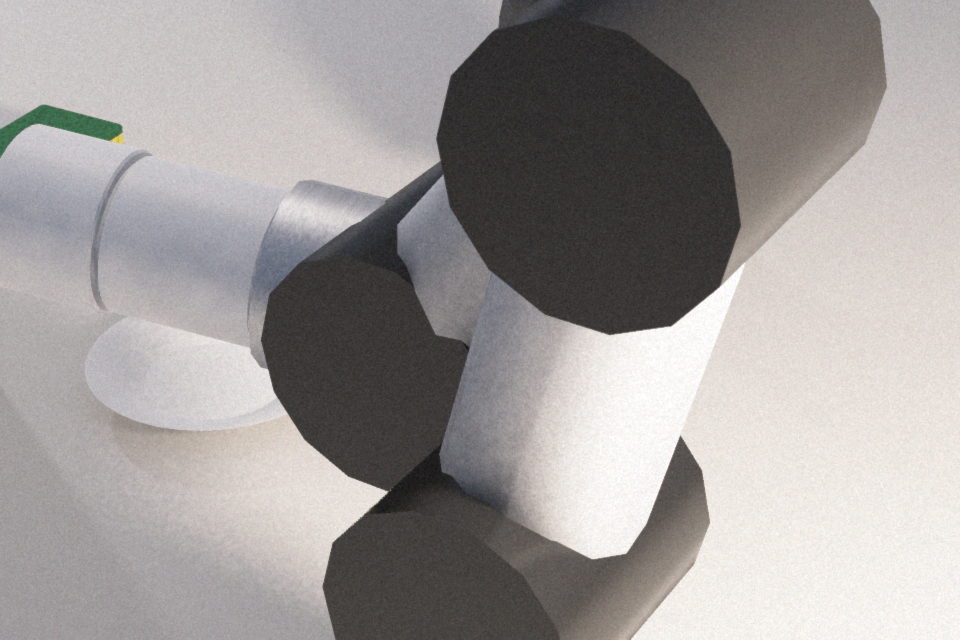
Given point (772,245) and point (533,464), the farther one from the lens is point (772,245).
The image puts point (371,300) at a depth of 79.4 cm.
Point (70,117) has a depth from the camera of 139.0 cm.
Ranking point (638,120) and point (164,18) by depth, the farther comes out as point (164,18).
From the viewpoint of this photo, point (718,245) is 61.9 cm away.
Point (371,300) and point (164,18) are 88.0 cm apart.
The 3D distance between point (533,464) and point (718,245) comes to 13.5 cm.
